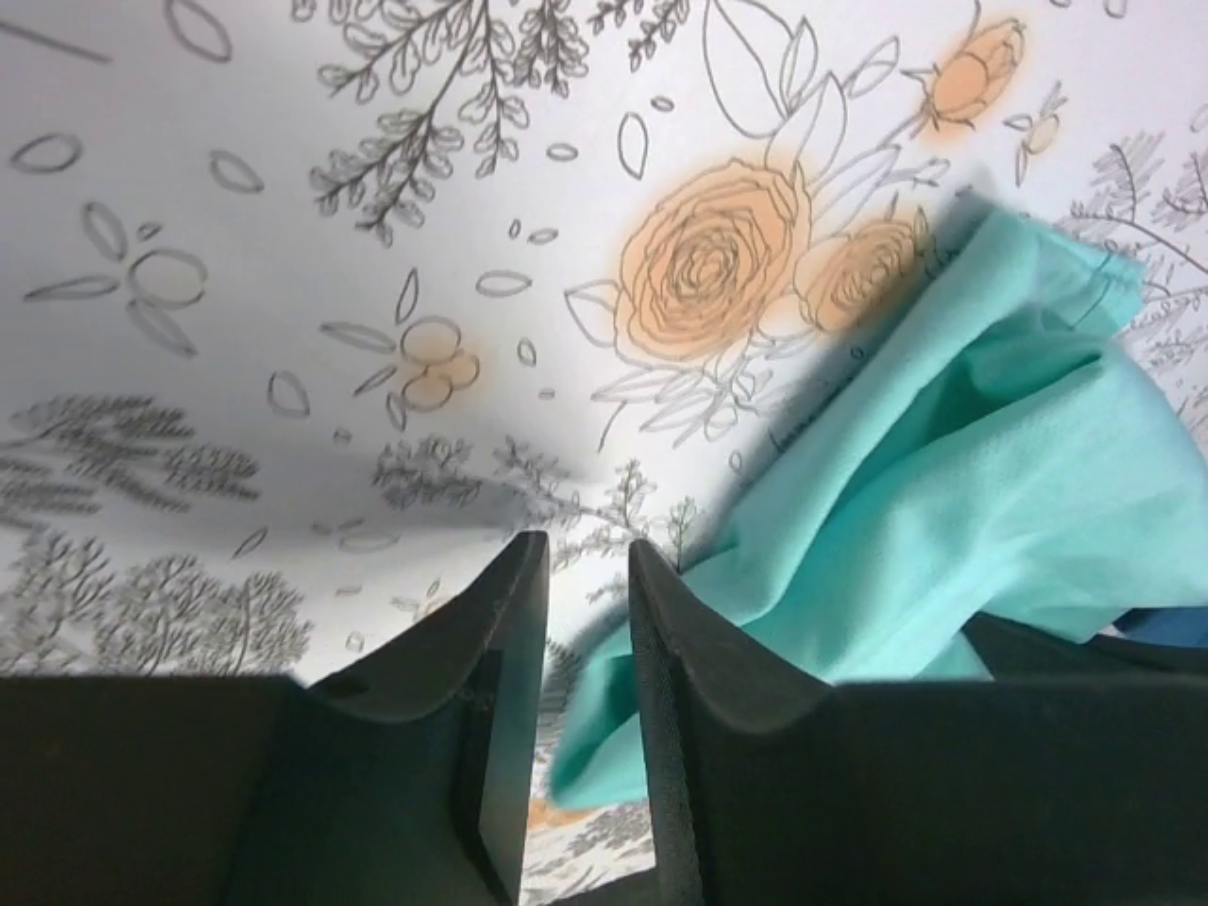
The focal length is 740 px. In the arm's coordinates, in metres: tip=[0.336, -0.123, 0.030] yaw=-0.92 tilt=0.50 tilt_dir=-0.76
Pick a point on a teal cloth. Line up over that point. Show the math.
Teal cloth: pixel (1005, 470)
Going straight down, the gripper lands at: (553, 505)
Error right in the picture ≈ 0.099 m
Error up in the picture ≈ -0.005 m, ignoring height (the point only appears above the landing spot because of the viewpoint)
Picture right, in the arm's axes = (cos(yaw), sin(yaw)) = (cos(-0.92), sin(-0.92)) = (0.606, -0.796)
Picture up, in the arm's axes = (-sin(yaw), cos(yaw)) = (0.796, 0.606)
Move = error right * picture right + error up * picture up = 0.099 * (0.606, -0.796) + (-0.005) * (0.796, 0.606) = (0.056, -0.082) m
Target = tip + move = (0.336, -0.123) + (0.056, -0.082) = (0.392, -0.205) m
Distance to move = sqrt(0.056^2 + (-0.082)^2) = 0.099 m
Lined up to begin with (within 0.02 m)? 0.099 >= 0.02, so no
